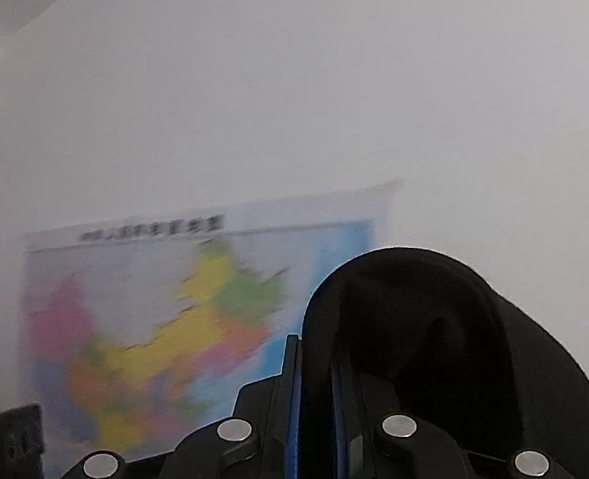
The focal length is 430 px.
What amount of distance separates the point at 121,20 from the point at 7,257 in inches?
30.73

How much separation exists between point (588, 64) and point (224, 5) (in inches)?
31.28

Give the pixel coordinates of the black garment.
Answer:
(451, 336)

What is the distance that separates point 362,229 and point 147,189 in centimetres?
47.2

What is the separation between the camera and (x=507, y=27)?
613 mm

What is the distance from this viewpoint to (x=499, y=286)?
0.537 meters

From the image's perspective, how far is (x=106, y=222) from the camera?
0.896 metres

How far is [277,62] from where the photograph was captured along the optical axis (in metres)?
0.799

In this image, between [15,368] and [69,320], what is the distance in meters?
0.298

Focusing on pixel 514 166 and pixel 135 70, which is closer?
pixel 514 166

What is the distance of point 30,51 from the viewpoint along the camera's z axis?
4.644ft

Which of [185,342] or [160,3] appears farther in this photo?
[160,3]

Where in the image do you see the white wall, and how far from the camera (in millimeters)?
[451,97], 631 millimeters

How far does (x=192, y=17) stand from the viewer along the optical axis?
0.961 meters

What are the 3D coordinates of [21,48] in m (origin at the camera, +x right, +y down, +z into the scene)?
(-1.203, -0.822, 1.487)

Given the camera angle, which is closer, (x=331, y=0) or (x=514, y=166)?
(x=514, y=166)

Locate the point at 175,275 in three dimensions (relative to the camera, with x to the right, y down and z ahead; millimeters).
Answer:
(-217, 66, 773)

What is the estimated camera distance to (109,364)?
2.620ft

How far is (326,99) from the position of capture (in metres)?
0.729
